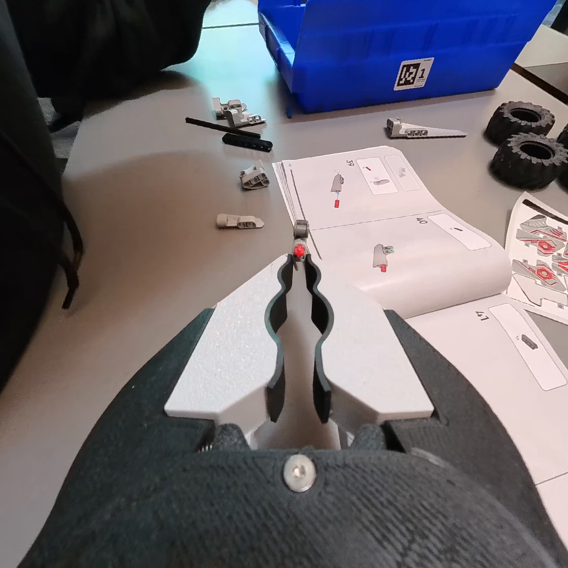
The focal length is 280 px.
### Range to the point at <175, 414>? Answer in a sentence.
The range from the camera to the point at <175, 414> is 6.5 cm.

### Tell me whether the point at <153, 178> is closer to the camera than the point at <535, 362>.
No.

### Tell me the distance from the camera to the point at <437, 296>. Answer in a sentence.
From the look of it, the point at <437, 296> is 17.5 cm from the camera.

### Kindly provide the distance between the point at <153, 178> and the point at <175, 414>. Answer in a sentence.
The actual distance between the point at <153, 178> and the point at <175, 414> is close to 26.3 cm.

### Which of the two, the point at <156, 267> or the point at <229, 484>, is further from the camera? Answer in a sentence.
Of the point at <156, 267> and the point at <229, 484>, the camera is farther from the point at <156, 267>.

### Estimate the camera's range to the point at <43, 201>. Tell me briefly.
The depth at the point at <43, 201> is 19.5 cm.

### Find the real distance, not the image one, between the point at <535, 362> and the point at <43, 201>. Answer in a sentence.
The segment joining the point at <535, 362> and the point at <43, 201> has a length of 33.2 cm.

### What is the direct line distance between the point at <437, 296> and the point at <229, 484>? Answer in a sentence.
From the point at <437, 296> to the point at <229, 484> it is 17.0 cm.

